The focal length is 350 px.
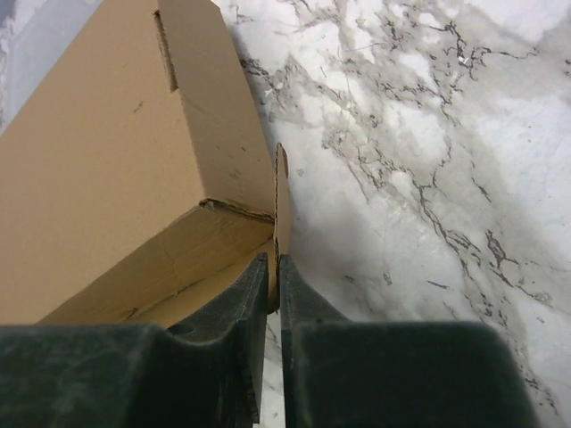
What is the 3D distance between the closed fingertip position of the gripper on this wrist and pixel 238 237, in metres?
0.032

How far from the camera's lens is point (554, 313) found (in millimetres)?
137

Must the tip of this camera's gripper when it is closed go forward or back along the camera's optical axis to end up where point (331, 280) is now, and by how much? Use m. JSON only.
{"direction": "forward", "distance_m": 0.037}

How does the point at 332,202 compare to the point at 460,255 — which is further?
the point at 332,202

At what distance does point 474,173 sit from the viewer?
6.34 inches

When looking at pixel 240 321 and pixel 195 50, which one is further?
pixel 195 50

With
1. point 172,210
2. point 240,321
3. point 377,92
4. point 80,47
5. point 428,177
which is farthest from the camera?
point 80,47

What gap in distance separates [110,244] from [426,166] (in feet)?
0.524

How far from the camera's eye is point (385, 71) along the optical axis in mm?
194

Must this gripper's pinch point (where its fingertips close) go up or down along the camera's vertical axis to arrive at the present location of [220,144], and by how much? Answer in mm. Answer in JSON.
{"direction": "up", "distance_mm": 54}

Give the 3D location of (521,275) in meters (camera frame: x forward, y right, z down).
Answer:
(0.144, 0.097, 0.024)

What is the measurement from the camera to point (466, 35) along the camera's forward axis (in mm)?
175

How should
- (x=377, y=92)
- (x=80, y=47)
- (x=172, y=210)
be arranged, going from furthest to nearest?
(x=80, y=47) → (x=377, y=92) → (x=172, y=210)

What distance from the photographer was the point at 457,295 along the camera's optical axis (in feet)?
0.508

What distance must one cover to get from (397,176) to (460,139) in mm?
34

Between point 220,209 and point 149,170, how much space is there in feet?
0.138

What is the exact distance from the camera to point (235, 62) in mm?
225

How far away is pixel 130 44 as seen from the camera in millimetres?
190

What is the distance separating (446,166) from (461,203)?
20mm

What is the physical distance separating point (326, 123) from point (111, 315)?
17.5 cm

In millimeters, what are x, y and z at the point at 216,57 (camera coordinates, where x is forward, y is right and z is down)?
(206, -43, -94)

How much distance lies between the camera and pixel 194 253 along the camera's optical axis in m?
0.174

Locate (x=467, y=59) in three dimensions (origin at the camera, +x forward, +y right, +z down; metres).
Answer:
(0.172, 0.090, -0.078)

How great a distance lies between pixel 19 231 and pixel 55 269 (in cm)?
6.0

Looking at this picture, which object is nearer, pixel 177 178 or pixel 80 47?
pixel 177 178

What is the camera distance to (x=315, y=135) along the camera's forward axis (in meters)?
0.209

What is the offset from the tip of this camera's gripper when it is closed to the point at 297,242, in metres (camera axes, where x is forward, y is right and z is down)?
(0.052, 0.011, -0.004)
